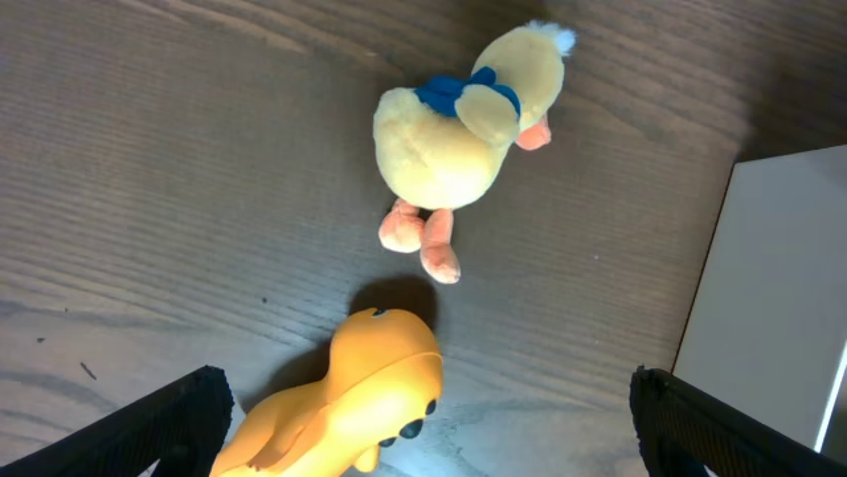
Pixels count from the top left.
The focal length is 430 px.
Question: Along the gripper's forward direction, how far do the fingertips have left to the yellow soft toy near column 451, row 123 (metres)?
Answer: 0.139 m

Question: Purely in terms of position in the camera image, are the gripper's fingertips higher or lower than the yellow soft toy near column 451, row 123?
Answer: lower

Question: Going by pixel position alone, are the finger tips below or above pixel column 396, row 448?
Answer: above

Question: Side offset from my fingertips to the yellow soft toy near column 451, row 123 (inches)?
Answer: right: 0.5 in

